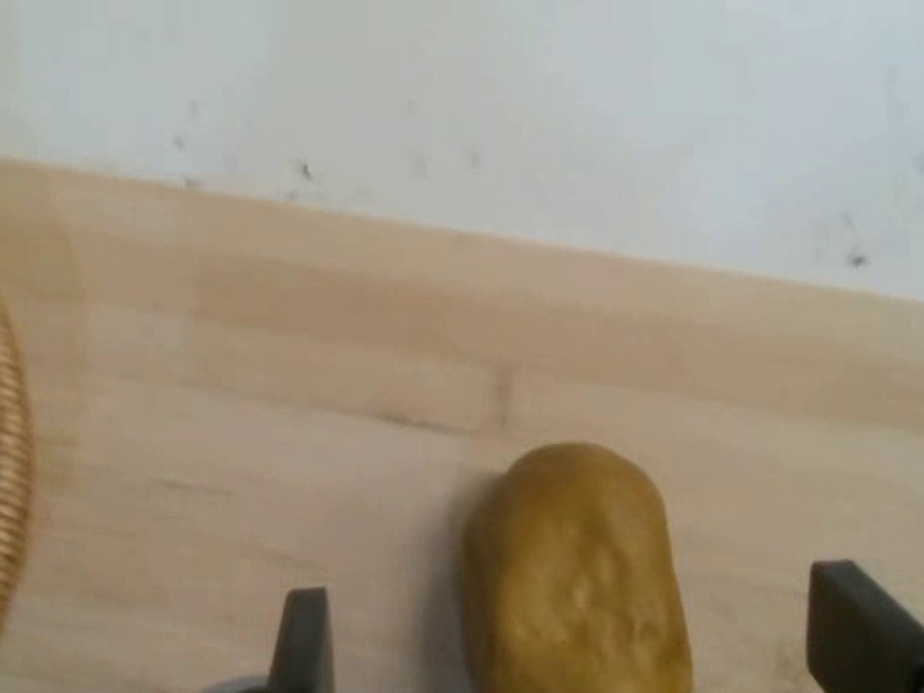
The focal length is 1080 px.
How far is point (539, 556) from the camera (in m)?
0.28
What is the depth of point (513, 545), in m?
0.28
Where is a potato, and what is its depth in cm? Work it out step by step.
Position in the image: (577, 607)
Endpoints: (463, 636), (679, 595)
Size in pixels = sqrt((679 - 463)**2 + (636 - 595)**2) = 220 px
Physical size ~ 5.8 cm
Distance from the camera = focal length * physical size / size in pixels = 1080 * 5.8 / 220 = 28.5 cm
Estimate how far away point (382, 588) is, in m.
0.33
